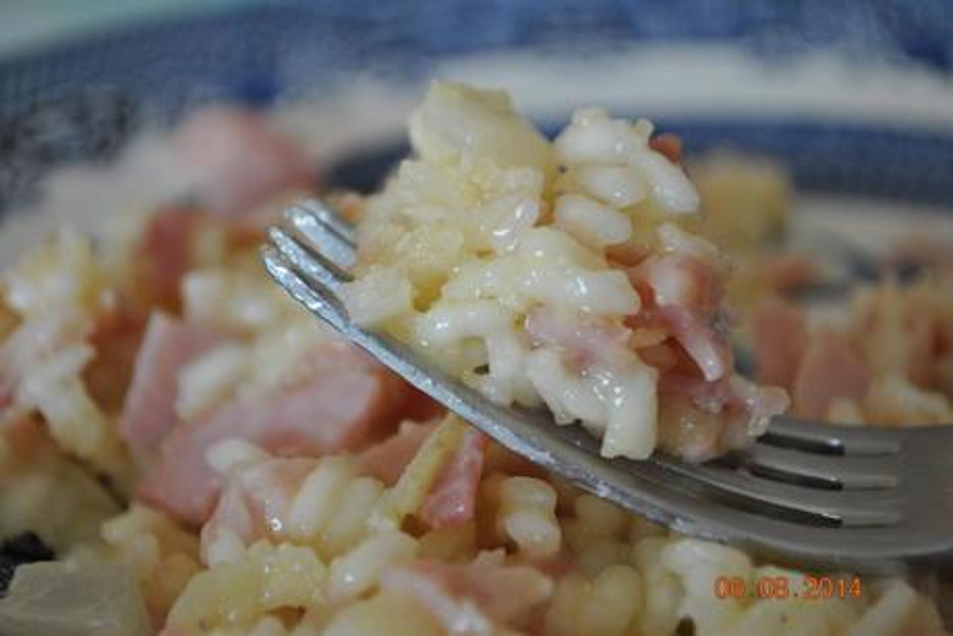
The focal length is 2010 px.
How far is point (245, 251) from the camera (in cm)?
20.1
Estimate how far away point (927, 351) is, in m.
0.190
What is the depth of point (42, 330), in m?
0.178
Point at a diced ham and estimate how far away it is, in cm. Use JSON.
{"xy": [280, 427], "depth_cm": 16.6}
